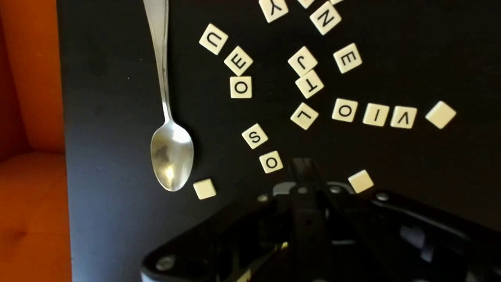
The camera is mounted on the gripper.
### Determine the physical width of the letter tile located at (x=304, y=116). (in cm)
2.0

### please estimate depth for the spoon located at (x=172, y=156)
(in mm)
270

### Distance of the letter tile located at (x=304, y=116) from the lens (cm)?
26.4

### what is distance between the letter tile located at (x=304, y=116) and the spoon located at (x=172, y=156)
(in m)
0.129

